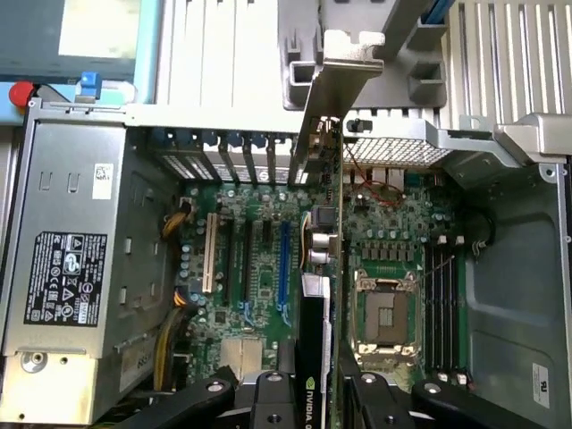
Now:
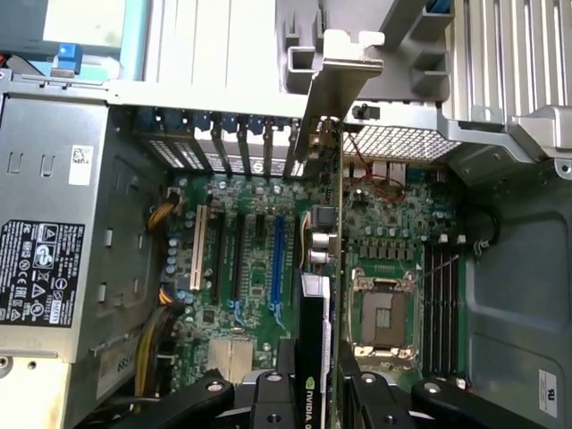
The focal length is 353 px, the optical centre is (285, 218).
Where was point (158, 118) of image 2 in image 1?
[170, 135]
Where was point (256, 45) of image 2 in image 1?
[260, 60]
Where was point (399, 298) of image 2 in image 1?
[400, 298]
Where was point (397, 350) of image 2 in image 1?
[400, 348]
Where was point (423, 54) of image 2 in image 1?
[419, 63]
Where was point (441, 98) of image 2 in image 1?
[438, 105]
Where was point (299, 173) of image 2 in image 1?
[303, 181]
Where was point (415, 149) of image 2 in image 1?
[411, 156]
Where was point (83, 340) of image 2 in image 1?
[108, 338]
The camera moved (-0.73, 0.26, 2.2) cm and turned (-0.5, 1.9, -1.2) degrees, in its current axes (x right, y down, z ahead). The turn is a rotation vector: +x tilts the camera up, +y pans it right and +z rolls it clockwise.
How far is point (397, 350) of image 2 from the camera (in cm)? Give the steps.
In image 1: (400, 348)
Lens distortion: small
With the camera's turn undone = (400, 348) rotated by (0.5, -1.9, 1.2) degrees = (384, 345)
Shift in x = 384 - 397 = -13 px
Pixels from centre = 384 - 285 = 99 px
Depth = (focal length · move right - pixels from centre · move ahead) / shift = (353 · (-0.73) - 99 · 2.2) / (-13) = (-257.69 - 217.8) / (-13) = -475.49 / (-13) = 36.6 cm
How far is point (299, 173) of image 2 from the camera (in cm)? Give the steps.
In image 1: (303, 181)
Lens distortion: small
With the camera's turn undone = (303, 181) rotated by (0.5, -1.9, 1.2) degrees = (292, 178)
Shift in x = 292 - 299 = -7 px, too small to triangulate
Estimated depth ≈ 36.3 cm
